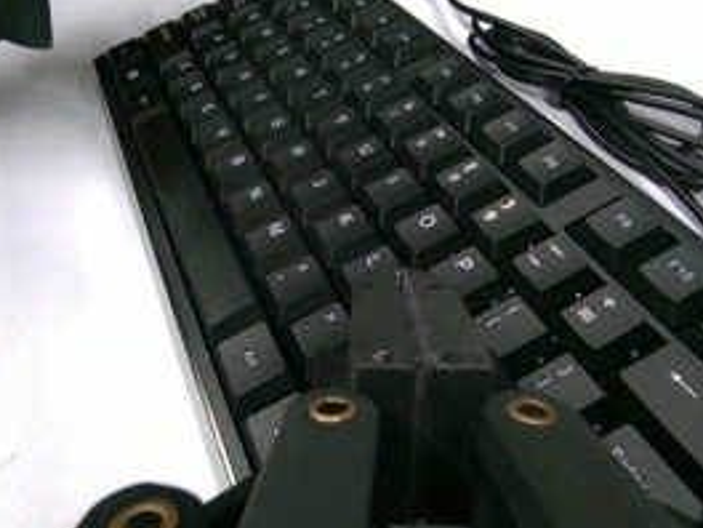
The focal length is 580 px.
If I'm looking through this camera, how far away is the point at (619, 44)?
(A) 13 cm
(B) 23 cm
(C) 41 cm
(B)
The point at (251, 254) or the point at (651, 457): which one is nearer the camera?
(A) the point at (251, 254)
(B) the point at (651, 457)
(B)
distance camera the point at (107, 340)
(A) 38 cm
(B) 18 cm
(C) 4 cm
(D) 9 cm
(B)
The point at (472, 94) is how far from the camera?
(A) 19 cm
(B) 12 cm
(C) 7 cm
(A)
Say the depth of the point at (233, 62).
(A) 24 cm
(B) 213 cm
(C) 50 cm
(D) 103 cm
(A)
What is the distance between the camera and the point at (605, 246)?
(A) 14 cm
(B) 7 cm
(A)
